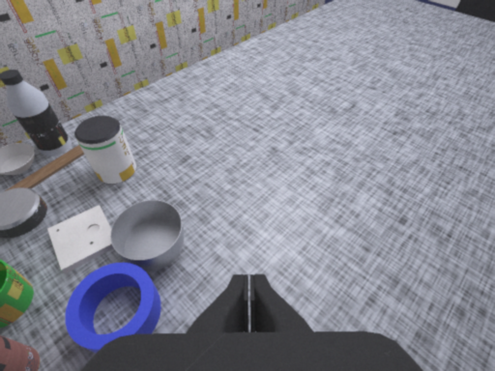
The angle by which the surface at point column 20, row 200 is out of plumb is 90 degrees.
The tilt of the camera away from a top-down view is 40 degrees.
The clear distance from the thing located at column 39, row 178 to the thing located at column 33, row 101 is 1.3 cm.
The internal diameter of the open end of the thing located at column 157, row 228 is 10.2 cm.
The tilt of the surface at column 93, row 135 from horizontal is 2 degrees.
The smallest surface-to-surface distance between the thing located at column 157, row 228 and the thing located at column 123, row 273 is 0.5 cm.
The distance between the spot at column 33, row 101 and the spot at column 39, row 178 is 14.0 cm.
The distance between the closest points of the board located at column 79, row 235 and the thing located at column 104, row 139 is 5.5 cm.
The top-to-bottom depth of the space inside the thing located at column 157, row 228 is 4.8 cm.
